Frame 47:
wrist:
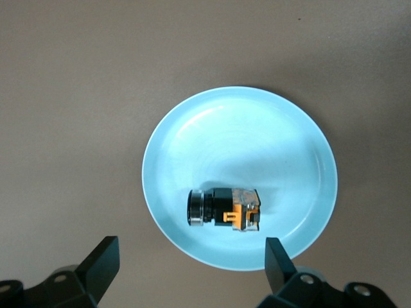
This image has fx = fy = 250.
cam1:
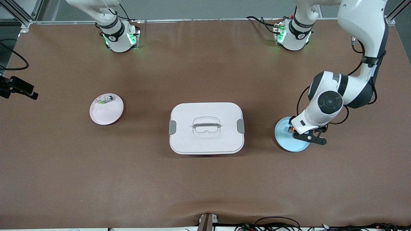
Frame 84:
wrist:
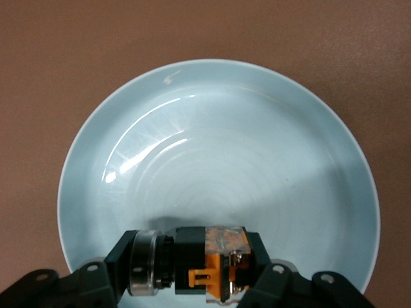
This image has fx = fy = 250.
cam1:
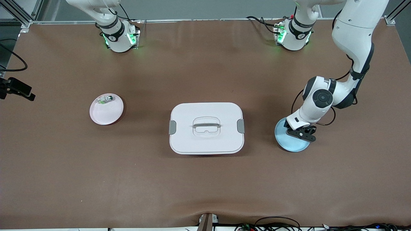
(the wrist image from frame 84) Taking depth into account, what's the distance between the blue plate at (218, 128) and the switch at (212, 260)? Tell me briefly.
About 0.075 metres, straight-line.

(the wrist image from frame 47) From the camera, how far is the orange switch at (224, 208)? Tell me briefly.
Roughly 0.226 metres.

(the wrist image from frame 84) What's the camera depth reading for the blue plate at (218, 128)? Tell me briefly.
Maybe 0.153 metres.

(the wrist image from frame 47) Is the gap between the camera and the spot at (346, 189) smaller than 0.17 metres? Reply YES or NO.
NO

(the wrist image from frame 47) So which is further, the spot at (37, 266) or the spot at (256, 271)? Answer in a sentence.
The spot at (37, 266), it's more distant.

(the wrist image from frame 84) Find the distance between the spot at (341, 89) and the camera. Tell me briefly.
Maybe 0.147 metres.

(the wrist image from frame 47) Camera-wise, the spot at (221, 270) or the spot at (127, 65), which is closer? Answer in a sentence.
The closer one is the spot at (127, 65).

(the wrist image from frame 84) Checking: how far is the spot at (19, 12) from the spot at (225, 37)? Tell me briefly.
approx 0.141 metres

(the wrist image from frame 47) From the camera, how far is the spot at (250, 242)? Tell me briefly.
Estimated at 0.266 metres.

